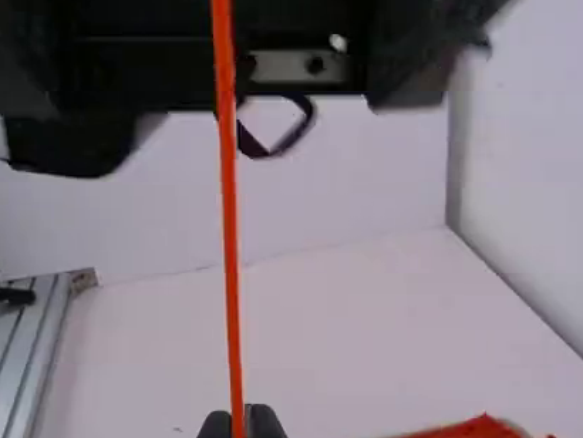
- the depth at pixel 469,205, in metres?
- The depth is 0.966 m.
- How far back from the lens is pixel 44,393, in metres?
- It's roughly 0.673 m from the lens.
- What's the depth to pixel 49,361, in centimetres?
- Approximately 71.1 cm.
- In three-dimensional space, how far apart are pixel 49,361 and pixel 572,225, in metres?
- Roughly 0.694 m in a straight line.
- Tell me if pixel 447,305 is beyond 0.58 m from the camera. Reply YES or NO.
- YES
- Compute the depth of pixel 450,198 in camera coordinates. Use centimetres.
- Around 99.7 cm.
